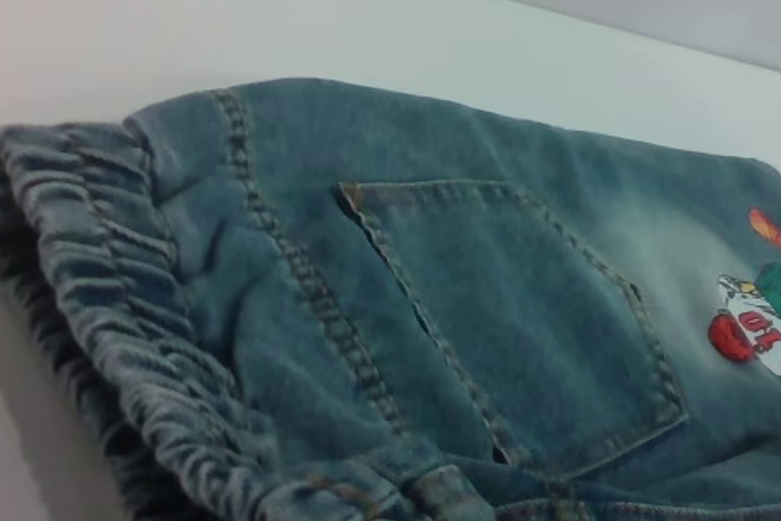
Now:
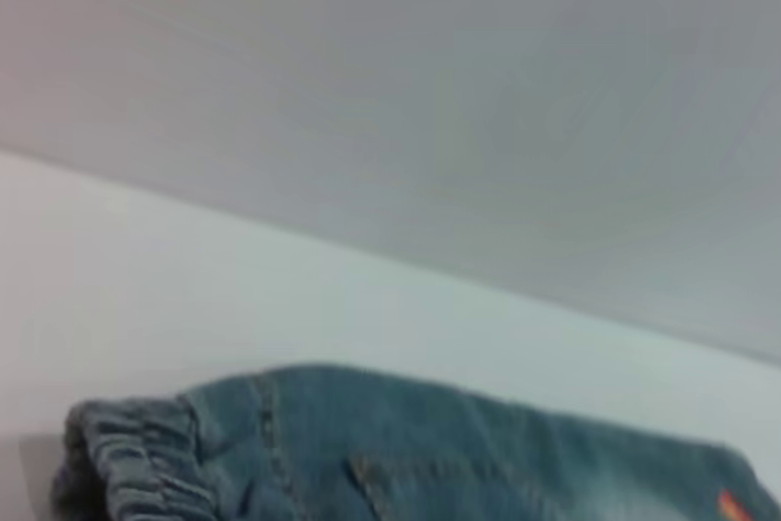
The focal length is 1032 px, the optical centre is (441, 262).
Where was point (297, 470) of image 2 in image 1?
[279, 201]
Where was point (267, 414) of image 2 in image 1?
[239, 141]
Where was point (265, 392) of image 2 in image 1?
[235, 114]
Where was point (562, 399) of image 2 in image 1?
[579, 117]
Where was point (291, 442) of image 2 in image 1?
[269, 169]
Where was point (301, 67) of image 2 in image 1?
out of view
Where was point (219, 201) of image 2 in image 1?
out of view
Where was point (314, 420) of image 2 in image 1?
[296, 144]
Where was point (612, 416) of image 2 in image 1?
[634, 134]
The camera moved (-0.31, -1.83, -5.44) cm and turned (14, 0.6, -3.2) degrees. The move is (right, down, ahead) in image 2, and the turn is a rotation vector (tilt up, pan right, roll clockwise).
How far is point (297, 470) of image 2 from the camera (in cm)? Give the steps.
Match in image 1: (279, 201)
Lens distortion: small
With the camera's turn undone = (279, 201) rotated by (-14, -0.6, 3.2) degrees = (262, 446)
Disparity in x = 262 - 297 = -35 px
Pixels from centre = 262 - 441 = -179 px
Depth = (focal length · move right - pixels from centre · move ahead) / disparity = (1032 · (-0.31) - (-179) · (-5.44)) / (-35) = (-319.92 - 973.76) / (-35) = -1293.68 / (-35) = 37.0 cm
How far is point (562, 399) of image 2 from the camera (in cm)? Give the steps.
Match in image 1: (579, 117)
Lens distortion: small
With the camera's turn undone = (579, 117) rotated by (-14, -0.6, 3.2) degrees = (568, 378)
Disparity in y = 378 - 399 = -21 px
Pixels from centre = 378 - 262 = 116 px
Depth = (focal length · move down - pixels from centre · move ahead) / disparity = (1032 · (-1.83) - 116 · (-5.44)) / (-21) = (-1888.56 - (-631.04)) / (-21) = -1257.52 / (-21) = 59.9 cm
